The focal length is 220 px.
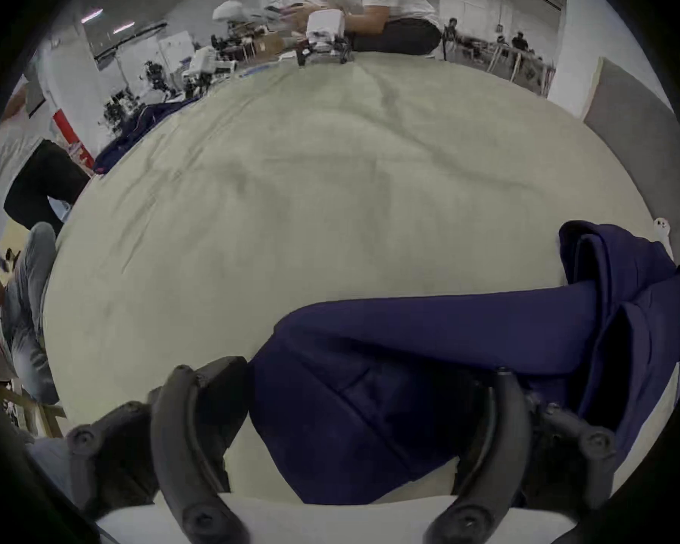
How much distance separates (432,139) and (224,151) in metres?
0.226

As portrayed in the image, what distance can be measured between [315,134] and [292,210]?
0.350ft

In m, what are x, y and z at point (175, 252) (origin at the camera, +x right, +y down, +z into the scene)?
(-0.136, -0.015, 0.143)

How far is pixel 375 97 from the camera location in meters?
0.231

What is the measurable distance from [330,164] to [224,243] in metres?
0.106

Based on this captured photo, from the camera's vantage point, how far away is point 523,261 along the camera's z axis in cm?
11.5

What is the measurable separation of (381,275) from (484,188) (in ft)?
0.405

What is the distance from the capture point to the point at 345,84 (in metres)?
0.270

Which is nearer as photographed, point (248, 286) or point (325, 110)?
point (248, 286)

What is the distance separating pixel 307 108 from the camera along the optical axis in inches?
8.87

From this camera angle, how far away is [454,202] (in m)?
0.139

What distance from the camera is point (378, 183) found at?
0.496ft

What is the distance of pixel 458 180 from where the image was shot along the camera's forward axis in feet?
0.489

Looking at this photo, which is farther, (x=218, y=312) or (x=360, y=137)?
(x=360, y=137)

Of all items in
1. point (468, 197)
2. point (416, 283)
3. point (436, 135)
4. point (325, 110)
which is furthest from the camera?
point (325, 110)

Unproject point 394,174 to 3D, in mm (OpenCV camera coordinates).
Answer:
(43, -76, 154)

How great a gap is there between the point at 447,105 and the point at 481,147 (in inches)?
4.51

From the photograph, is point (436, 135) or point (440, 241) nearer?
point (440, 241)

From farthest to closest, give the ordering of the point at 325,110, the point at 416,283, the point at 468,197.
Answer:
the point at 325,110, the point at 468,197, the point at 416,283

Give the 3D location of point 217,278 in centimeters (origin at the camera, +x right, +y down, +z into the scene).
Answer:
(-8.1, 0.5, 12.9)

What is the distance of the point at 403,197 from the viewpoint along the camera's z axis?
14.3 cm

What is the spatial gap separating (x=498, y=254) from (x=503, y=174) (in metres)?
0.101

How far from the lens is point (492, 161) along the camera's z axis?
6.30 inches
